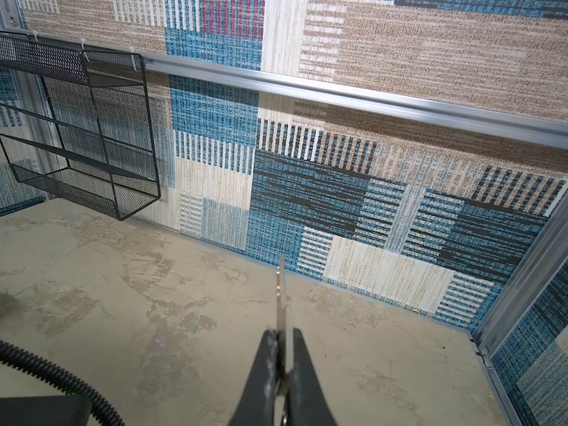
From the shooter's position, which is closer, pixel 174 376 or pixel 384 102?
pixel 174 376

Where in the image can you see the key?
(281, 295)

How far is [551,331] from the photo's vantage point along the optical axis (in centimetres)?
39.9

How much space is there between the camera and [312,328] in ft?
1.486

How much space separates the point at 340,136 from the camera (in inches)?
18.44

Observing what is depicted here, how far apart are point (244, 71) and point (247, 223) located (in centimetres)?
31.8

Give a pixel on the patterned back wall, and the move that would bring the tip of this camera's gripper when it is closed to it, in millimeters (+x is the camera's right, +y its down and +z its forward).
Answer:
(350,206), offset (144, -63, 420)

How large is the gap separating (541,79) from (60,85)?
3.204 feet

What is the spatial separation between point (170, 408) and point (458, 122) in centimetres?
54.7

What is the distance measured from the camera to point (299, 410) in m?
0.060

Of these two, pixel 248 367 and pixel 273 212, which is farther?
pixel 273 212

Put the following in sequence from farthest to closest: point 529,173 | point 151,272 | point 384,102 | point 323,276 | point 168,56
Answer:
point 323,276 > point 151,272 > point 168,56 > point 529,173 > point 384,102

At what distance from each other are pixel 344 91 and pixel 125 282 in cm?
52.8

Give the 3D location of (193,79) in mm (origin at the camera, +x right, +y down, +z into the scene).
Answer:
(-193, -267, 507)

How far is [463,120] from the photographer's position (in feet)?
1.166

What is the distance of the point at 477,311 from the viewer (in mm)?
513

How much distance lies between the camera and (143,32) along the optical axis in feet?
1.619

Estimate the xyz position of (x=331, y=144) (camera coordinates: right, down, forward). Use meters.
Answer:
(0.094, -0.129, 0.479)

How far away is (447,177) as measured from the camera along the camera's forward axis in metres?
0.441
